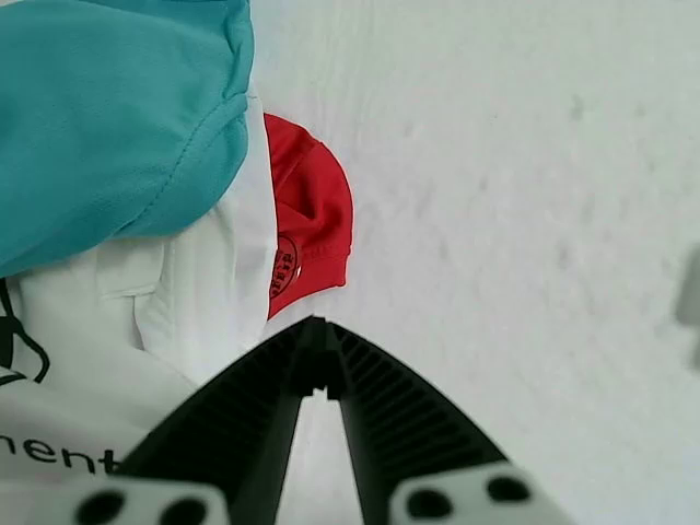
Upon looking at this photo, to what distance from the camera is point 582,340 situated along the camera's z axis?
9.13 inches

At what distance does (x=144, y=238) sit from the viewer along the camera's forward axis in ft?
0.648

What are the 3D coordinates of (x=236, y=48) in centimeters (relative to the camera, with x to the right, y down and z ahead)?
(-4.9, -9.3, 21.4)

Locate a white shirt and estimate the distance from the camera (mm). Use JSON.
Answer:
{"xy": [176, 296], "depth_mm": 204}

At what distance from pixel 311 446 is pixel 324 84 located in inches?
7.00

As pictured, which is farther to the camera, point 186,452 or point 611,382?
point 611,382

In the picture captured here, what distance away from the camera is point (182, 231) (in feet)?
0.661

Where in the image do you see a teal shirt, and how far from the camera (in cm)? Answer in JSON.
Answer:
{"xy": [111, 121], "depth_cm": 17.2}

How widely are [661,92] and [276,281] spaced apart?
0.658ft

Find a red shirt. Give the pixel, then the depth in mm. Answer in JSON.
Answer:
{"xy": [318, 219], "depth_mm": 225}

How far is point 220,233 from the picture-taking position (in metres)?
0.208

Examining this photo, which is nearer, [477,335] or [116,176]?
[116,176]

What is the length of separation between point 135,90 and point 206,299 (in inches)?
3.33

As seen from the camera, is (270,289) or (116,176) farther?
(270,289)

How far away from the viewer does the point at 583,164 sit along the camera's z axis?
233 mm

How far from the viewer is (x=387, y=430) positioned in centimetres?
9.1

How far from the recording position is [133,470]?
0.080 metres

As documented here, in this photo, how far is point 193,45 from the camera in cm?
20.8

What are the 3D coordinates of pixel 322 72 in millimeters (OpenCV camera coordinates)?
(-14, -95, 246)

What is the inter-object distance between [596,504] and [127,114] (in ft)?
0.851
